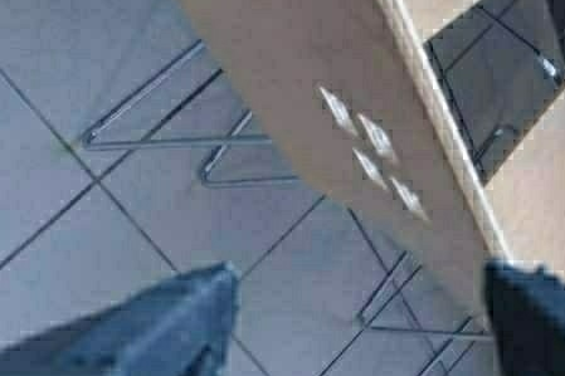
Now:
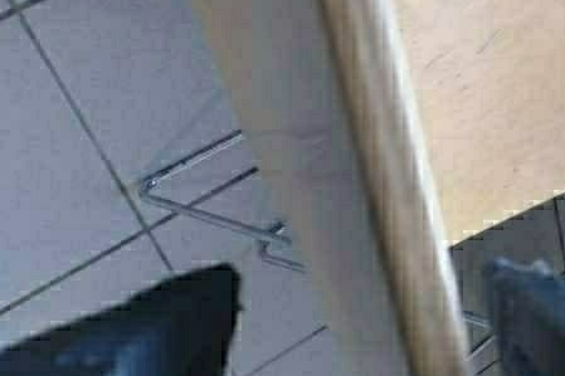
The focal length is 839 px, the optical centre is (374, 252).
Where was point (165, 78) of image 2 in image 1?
[83, 38]
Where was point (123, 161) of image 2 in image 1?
[63, 120]
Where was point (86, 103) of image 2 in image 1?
[18, 73]
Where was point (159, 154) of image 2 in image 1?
[93, 108]
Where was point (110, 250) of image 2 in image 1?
[69, 206]
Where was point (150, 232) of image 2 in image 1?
[100, 182]
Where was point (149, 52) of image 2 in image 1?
[63, 16]
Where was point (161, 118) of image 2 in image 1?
[88, 76]
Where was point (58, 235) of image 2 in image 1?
[20, 199]
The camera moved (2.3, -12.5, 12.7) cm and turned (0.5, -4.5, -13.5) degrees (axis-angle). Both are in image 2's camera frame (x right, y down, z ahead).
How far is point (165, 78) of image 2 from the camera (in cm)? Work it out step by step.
In image 1: (83, 38)
Lens distortion: small
Without the rotation = (83, 38) rotated by (-0.5, 4.5, 13.5) degrees = (210, -3)
Shift in y = -3 − 78 = -81 px
Pixels from centre = -3 − 252 = -255 px
Depth = (focal length × move down − pixels from centre × move ahead) / shift = (839 × (-12.5) − (-255) × 12.7) / (-81) = (-10487.5 − (-3238.5)) / (-81) = -7249 / (-81) = 89.5 cm
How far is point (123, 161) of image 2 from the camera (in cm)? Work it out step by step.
In image 1: (63, 120)
Lens distortion: small
Without the rotation = (63, 120) rotated by (-0.5, 4.5, 13.5) degrees = (173, 71)
Shift in y = 71 − 161 = -90 px
Pixels from centre = 71 − 252 = -181 px
Depth = (focal length × move down − pixels from centre × move ahead) / shift = (839 × (-12.5) − (-181) × 12.7) / (-90) = (-10487.5 − (-2298.7)) / (-90) = -8188.8 / (-90) = 91.0 cm
